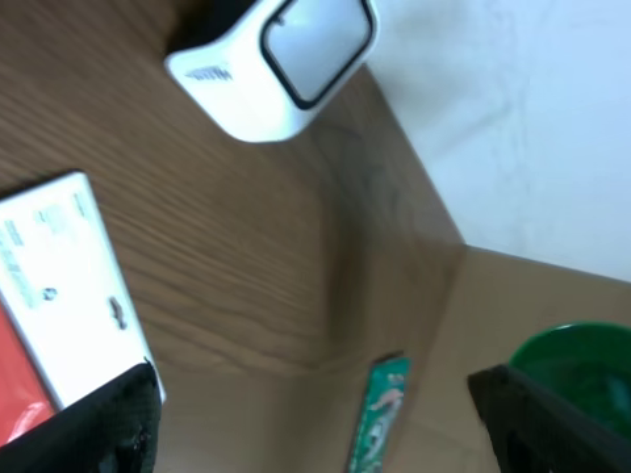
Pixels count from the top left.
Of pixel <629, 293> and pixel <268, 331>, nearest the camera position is pixel <268, 331>.
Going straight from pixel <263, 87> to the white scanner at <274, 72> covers one centimetre.
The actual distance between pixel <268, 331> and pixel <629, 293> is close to seventy-three centimetres.
